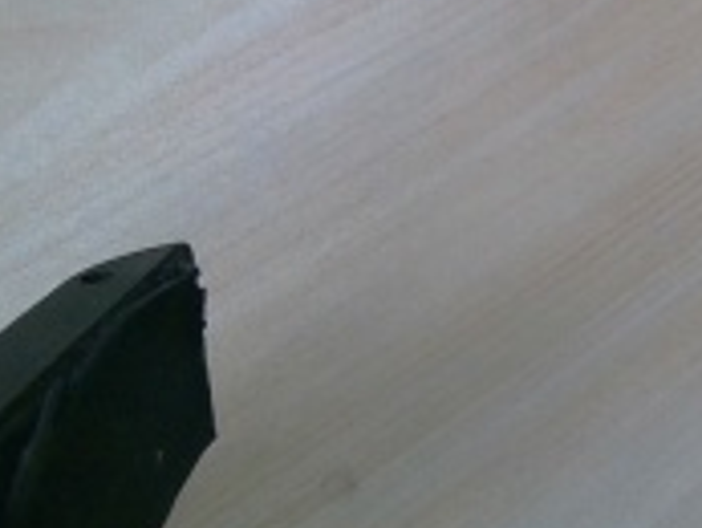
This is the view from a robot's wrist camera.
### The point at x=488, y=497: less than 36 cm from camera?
yes

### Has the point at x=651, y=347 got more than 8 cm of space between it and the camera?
yes

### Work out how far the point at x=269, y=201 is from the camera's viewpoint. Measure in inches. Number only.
6.3

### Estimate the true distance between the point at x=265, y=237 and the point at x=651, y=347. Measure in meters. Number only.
0.078

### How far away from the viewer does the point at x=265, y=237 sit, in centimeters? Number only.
15.8

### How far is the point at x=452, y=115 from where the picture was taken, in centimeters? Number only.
16.6

